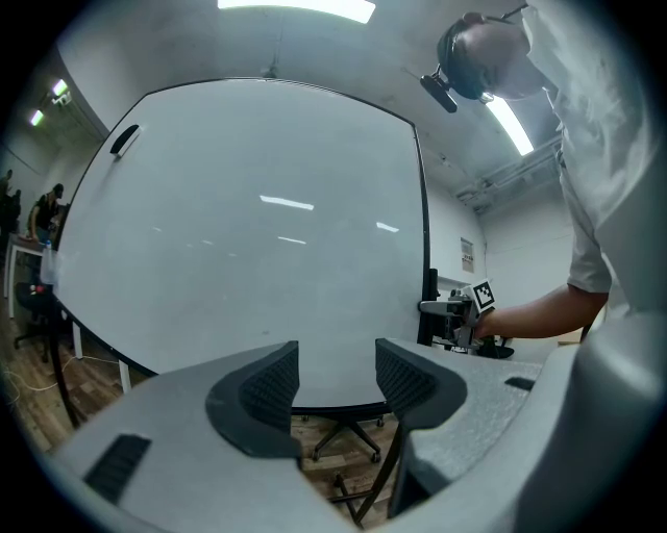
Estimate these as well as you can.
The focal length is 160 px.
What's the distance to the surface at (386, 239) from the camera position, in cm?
Depth: 33.9 cm.
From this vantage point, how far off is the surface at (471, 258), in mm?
It's roughly 2319 mm from the lens.
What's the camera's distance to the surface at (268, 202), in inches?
Depth: 10.8 in.
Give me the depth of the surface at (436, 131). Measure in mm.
About 1589 mm from the camera.
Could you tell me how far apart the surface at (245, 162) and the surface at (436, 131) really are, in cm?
Close to 266.2 cm.
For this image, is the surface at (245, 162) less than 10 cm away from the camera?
no
